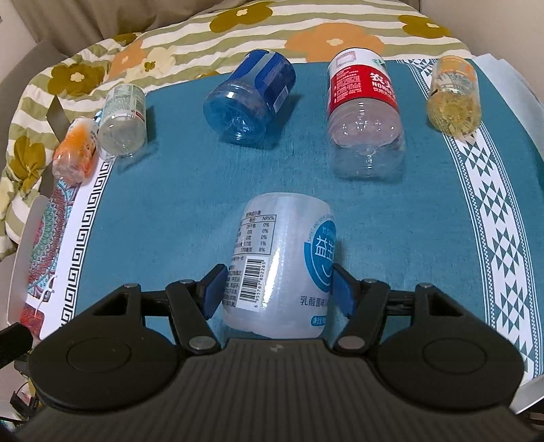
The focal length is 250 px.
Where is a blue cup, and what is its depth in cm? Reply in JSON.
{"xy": [250, 101], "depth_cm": 19.8}
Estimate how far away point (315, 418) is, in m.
0.03
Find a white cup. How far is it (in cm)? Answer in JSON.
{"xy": [282, 258], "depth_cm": 11.6}
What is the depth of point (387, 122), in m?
0.17
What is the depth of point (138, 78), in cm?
75.7
